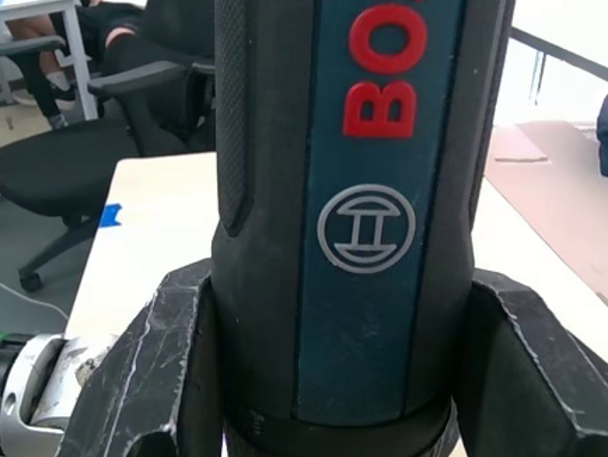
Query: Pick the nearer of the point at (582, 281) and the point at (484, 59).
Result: The point at (484, 59)
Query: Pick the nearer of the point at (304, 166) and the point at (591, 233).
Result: The point at (304, 166)
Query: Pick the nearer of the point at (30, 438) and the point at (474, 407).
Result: The point at (474, 407)
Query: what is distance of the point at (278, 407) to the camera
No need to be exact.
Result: About 8 cm
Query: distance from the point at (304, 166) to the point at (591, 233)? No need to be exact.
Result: About 50 cm
